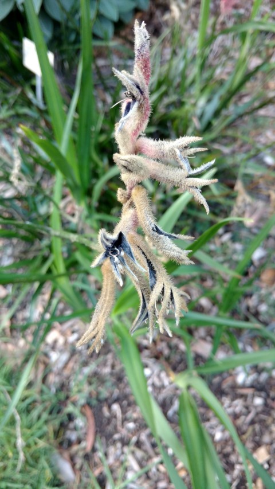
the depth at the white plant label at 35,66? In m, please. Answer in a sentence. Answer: The camera is 0.594m from the white plant label at 35,66.
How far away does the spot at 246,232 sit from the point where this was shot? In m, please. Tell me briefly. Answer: 0.749m, roughly.
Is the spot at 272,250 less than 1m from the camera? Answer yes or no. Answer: Yes.
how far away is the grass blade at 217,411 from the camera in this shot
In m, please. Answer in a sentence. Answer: Its depth is about 0.470m.
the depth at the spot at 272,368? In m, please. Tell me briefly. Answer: 0.655m or so.
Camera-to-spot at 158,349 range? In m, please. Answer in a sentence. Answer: I'd say 0.689m.
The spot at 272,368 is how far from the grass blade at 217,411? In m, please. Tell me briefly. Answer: Estimated: 0.218m.
